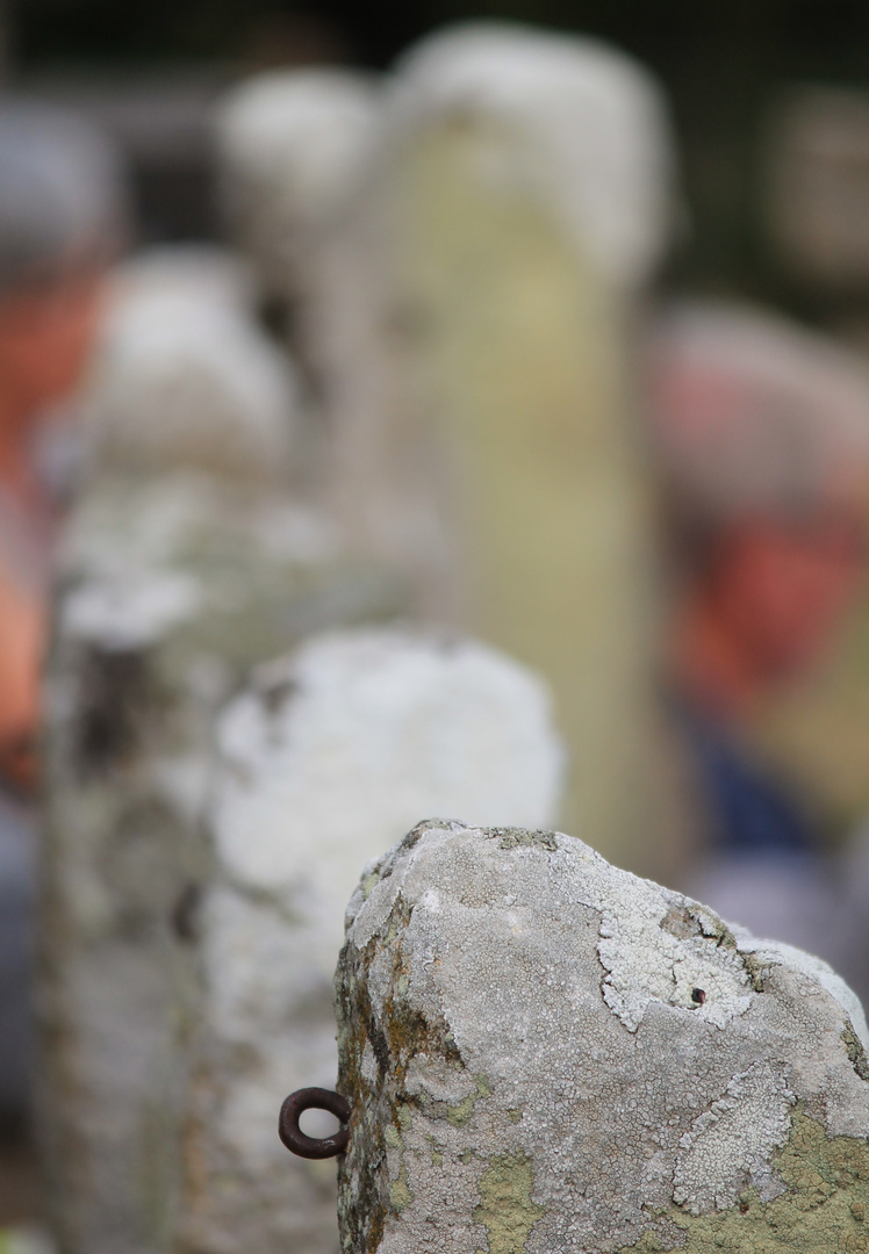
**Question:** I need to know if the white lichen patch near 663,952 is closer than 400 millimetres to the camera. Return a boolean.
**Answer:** False

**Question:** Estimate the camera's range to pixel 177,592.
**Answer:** 1146 millimetres.

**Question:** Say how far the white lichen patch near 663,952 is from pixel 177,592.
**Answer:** 377 millimetres.

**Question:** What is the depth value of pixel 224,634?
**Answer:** 1124 millimetres.

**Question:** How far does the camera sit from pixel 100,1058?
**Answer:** 1128 millimetres.

